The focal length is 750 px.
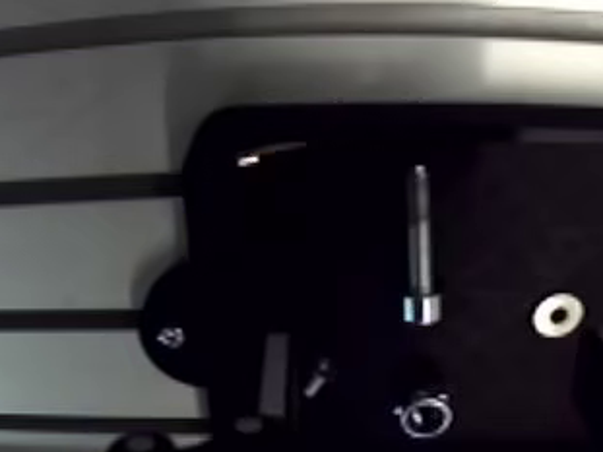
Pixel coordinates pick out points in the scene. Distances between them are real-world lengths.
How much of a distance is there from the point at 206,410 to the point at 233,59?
133 mm

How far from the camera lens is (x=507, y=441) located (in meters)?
0.269

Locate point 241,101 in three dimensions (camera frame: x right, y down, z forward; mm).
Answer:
(-18, -37, 217)

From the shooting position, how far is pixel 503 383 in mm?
255

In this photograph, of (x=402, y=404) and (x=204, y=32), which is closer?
(x=204, y=32)

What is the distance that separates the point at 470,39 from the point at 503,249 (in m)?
0.068

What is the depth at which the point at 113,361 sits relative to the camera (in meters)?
0.260

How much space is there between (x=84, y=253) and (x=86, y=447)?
0.301ft

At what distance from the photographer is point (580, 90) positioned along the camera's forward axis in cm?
21.3

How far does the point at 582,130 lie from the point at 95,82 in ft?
0.466

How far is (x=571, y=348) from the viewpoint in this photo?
9.84 inches

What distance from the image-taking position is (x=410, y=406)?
0.248 metres

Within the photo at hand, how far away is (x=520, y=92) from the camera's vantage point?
21.4cm

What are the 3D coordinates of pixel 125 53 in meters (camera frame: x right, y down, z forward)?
(-0.051, -0.051, 0.210)

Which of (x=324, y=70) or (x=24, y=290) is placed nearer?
(x=324, y=70)

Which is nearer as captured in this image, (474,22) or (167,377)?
(474,22)

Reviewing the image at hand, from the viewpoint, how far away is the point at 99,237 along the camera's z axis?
0.238m
